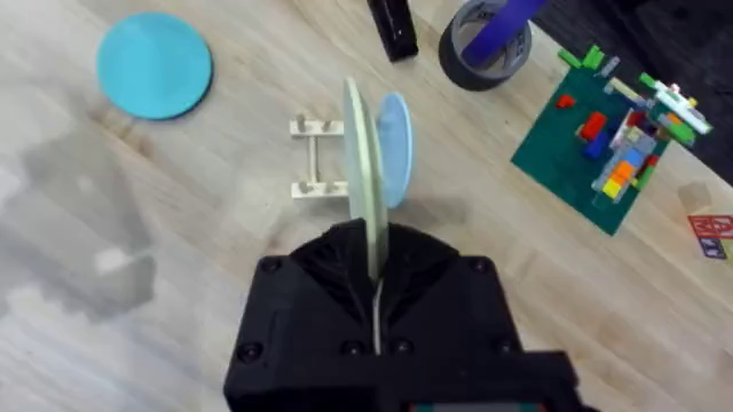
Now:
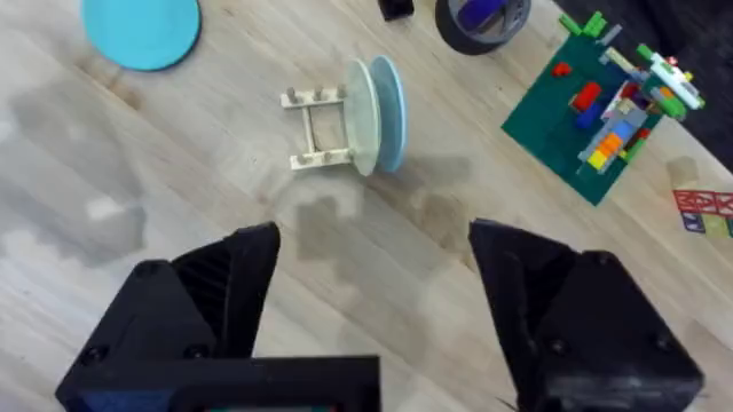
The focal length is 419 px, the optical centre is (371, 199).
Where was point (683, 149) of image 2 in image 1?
[693, 174]
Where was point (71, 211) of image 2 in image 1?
[79, 263]
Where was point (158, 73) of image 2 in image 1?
[170, 122]
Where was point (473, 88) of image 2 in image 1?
[480, 124]
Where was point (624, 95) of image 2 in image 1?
[631, 123]
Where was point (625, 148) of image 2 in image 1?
[637, 175]
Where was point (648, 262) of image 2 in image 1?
[671, 291]
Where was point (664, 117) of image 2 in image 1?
[672, 143]
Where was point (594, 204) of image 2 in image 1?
[611, 233]
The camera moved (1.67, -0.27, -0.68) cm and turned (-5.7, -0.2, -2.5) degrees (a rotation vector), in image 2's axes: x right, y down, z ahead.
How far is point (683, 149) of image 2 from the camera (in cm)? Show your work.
Match in image 1: (693, 174)
Lens distortion: small
Without the rotation = (693, 174) rotated by (5.7, 0.2, 2.5) degrees = (700, 146)
Parallax in x = 700 - 683 = 17 px
Pixels from centre = 700 - 371 = 329 px
Depth = (focal length × move right - pixels from centre × move ahead) / parallax = (419 × 1.67 - 329 × (-0.68)) / 17 = (699.73 - (-223.72)) / 17 = 923.45 / 17 = 54.3 cm
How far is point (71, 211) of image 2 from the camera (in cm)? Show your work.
Match in image 1: (79, 263)
Lens distortion: small
Without the rotation = (79, 263) rotated by (5.7, 0.2, 2.5) degrees = (82, 208)
Parallax in x = 82 - 71 = 11 px
Pixels from centre = 82 - 371 = -289 px
Depth = (focal length × move right - pixels from centre × move ahead) / parallax = (419 × 1.67 - (-289) × (-0.68)) / 11 = (699.73 - 196.52) / 11 = 503.21 / 11 = 45.7 cm
